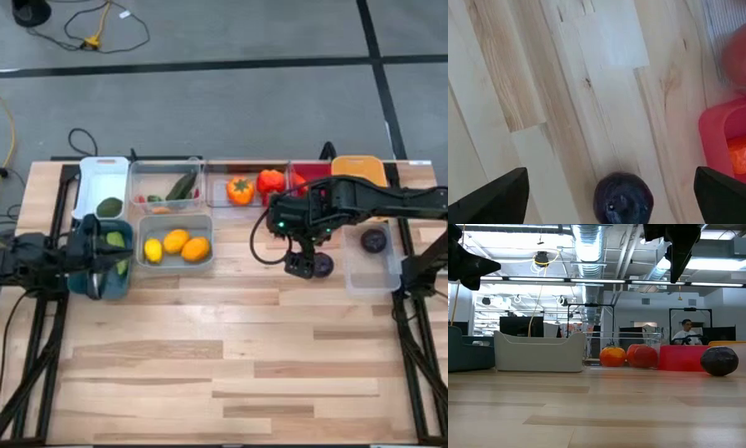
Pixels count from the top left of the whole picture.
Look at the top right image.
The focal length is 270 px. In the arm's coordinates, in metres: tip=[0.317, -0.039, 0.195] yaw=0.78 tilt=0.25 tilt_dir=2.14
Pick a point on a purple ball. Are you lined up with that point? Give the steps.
Purple ball: at (623, 203)
Spot straight below the gripper: (586, 131)
Offset right in the picture ≈ 0.034 m
Offset up in the picture ≈ -0.068 m
Picture right, in the arm's axes = (cos(yaw), sin(yaw)) = (cos(0.78), sin(0.78)) = (0.711, 0.703)
Picture up, in the arm's axes = (-sin(yaw), cos(yaw)) = (-0.703, 0.711)
Move = offset right * picture right + offset up * picture up = 0.034 * (0.711, 0.703) + (-0.068) * (-0.703, 0.711) = (0.072, -0.024) m
Target = tip + move = (0.317, -0.039) + (0.072, -0.024) = (0.389, -0.063) m
Length of the move = sqrt(0.072^2 + (-0.024)^2) = 0.076 m
Lined up (within 0.02 m)? 0.076 >= 0.02, so no
